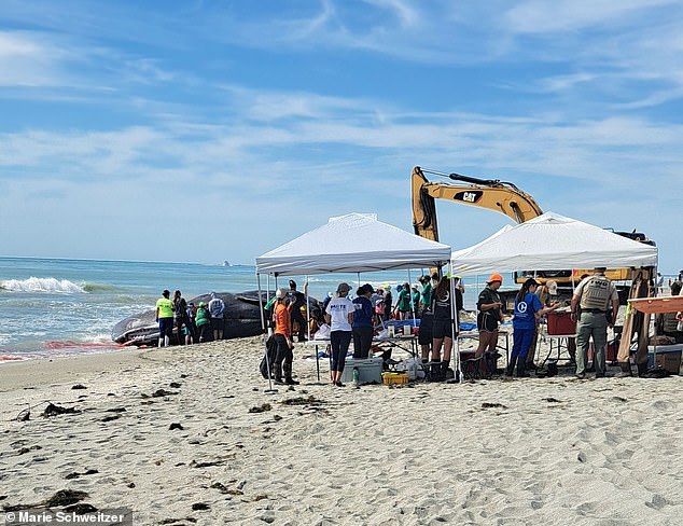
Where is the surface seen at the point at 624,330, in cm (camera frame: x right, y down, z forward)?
(387, 92, 1093)

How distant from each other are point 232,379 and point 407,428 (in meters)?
5.67

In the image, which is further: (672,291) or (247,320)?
(247,320)

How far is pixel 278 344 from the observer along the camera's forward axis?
1184cm

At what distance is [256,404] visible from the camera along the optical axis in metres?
10.1

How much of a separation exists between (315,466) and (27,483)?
2.32 m

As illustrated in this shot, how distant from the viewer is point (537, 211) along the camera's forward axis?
21.5m

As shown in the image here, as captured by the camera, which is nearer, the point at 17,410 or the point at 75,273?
the point at 17,410

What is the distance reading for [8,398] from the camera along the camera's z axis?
1192 centimetres

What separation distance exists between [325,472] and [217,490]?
2.95 ft

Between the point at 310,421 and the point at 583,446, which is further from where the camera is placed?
the point at 310,421

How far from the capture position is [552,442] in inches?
271

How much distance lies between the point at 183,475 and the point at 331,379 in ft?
18.5

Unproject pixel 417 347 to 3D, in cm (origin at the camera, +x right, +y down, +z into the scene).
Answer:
(153, 171, 1611)

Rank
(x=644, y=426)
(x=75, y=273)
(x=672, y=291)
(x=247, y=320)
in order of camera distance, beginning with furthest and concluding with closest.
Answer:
1. (x=75, y=273)
2. (x=247, y=320)
3. (x=672, y=291)
4. (x=644, y=426)

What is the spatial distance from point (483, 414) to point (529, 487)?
2.67 m

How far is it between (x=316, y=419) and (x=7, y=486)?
333 cm

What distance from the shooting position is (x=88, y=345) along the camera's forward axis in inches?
875

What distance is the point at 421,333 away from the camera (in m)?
12.1

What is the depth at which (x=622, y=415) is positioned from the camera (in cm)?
772

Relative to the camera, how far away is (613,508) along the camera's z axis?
16.8 ft

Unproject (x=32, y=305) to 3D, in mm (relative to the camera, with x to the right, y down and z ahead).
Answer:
(-13550, 1868, 35031)

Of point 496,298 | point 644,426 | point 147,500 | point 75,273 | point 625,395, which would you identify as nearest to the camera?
point 147,500
